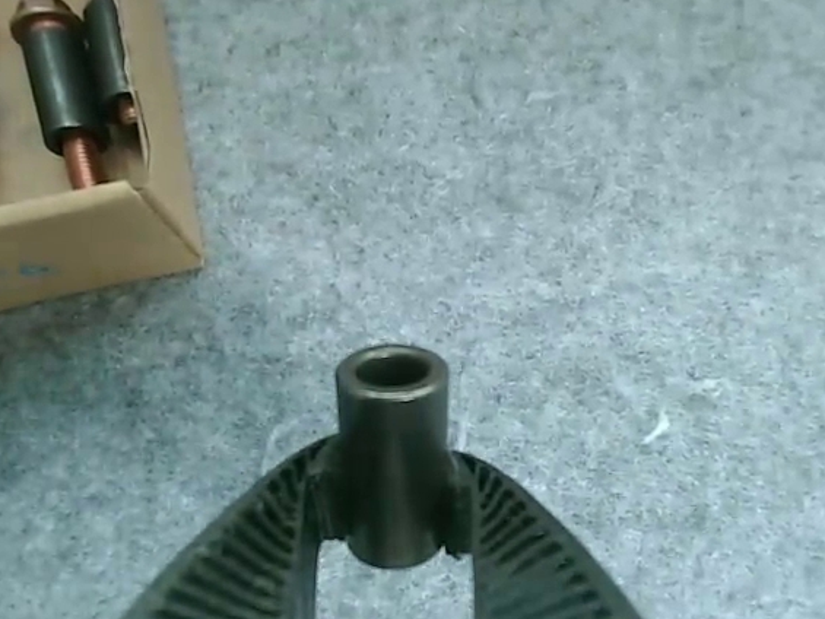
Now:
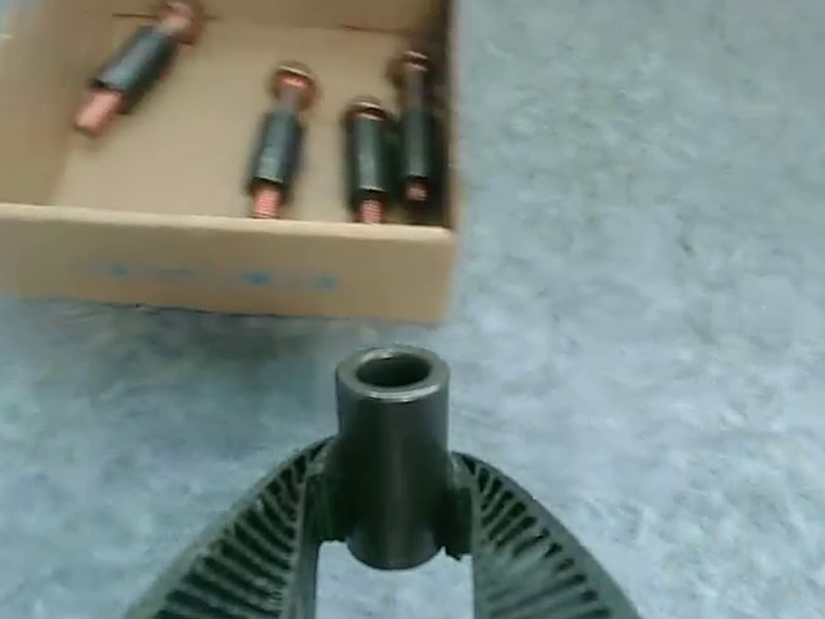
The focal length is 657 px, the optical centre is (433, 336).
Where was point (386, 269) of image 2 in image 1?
[80, 240]
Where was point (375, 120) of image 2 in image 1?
[53, 28]
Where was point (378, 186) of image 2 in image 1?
[75, 120]
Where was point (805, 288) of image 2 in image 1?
[610, 112]
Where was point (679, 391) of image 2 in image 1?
[483, 276]
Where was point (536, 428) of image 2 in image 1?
[333, 361]
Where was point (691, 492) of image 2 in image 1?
[509, 385]
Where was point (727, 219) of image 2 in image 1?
[514, 47]
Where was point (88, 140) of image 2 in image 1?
out of view
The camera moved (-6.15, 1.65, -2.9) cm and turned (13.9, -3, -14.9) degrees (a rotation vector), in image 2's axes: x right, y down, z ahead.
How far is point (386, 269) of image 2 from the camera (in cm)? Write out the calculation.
Match in image 1: (80, 240)
Lens distortion: small
Corrected for the turn = (80, 240) rotated by (-13.9, 3, 14.9) degrees = (144, 320)
Shift in x = 144 - 386 = -242 px
Pixels from centre = 144 - 433 = -289 px
Depth = (focal length × move right - pixels from centre × move ahead) / shift = (657 × (-6.15) - (-289) × (-2.9)) / (-242) = (-4040.55 - 838.1) / (-242) = -4878.65 / (-242) = 20.2 cm
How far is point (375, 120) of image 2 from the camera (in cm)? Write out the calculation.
Match in image 1: (53, 28)
Lens distortion: small
Corrected for the turn = (53, 28) rotated by (-13.9, 3, 14.9) degrees = (190, 138)
Shift in x = 190 - 375 = -185 px
Pixels from centre = 190 - 433 = -243 px
Depth = (focal length × move right - pixels from centre × move ahead) / shift = (657 × (-6.15) - (-243) × (-2.9)) / (-185) = (-4040.55 - 704.7) / (-185) = -4745.25 / (-185) = 25.6 cm
